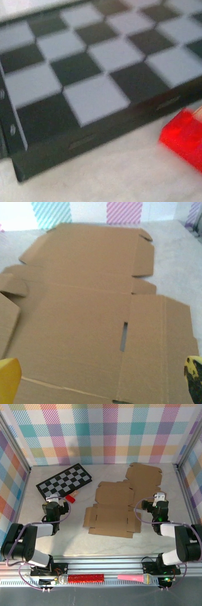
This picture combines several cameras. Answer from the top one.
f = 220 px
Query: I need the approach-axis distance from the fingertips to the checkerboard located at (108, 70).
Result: 11.9 cm
